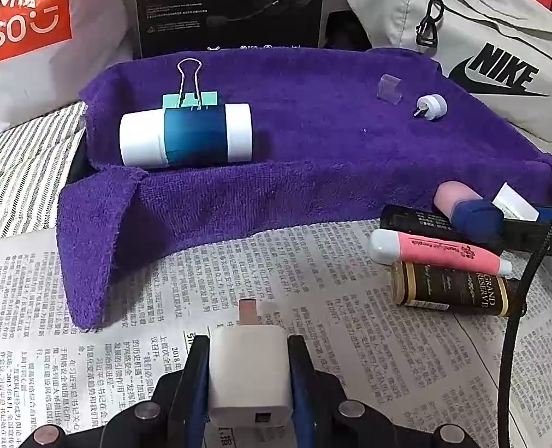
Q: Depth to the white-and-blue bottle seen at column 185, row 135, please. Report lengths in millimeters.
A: 176 millimeters.
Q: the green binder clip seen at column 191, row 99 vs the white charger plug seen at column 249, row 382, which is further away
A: The green binder clip.
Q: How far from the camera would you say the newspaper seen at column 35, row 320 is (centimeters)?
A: 11.9 centimeters.
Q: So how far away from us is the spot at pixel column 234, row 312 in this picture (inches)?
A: 5.3 inches.
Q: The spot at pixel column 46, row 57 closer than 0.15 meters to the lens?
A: Nope.
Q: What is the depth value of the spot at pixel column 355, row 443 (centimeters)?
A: 6.1 centimeters.
